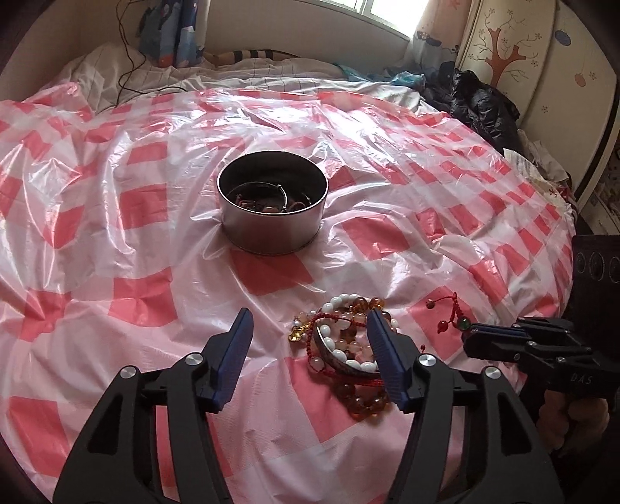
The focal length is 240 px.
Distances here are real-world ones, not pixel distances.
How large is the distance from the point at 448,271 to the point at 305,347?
0.162 m

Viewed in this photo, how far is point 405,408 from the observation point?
0.198 ft

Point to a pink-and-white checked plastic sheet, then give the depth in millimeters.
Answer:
(116, 240), 162 millimeters

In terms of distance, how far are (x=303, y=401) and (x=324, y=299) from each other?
0.260 feet

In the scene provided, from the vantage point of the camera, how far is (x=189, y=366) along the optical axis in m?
0.068

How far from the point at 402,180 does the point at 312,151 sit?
0.140 metres

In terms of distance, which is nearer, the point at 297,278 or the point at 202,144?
the point at 297,278

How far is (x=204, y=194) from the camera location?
0.732ft

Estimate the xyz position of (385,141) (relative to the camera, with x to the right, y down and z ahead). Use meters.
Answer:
(0.153, -0.219, 0.417)

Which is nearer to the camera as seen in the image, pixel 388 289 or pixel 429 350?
pixel 429 350

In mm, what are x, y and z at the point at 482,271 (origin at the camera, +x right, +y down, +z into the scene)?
(195, 21, 215)

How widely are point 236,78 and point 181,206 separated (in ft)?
2.134

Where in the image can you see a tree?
(504, 58)

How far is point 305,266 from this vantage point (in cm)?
19.4

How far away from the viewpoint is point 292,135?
1.216 ft

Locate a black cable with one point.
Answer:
(128, 74)

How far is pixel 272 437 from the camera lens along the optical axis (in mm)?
92

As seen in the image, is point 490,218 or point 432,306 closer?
point 432,306

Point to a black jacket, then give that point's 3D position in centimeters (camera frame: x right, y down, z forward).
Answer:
(481, 105), at (73.6, -62.5, 66.5)

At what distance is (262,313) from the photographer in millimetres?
155

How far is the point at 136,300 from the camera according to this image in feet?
0.475
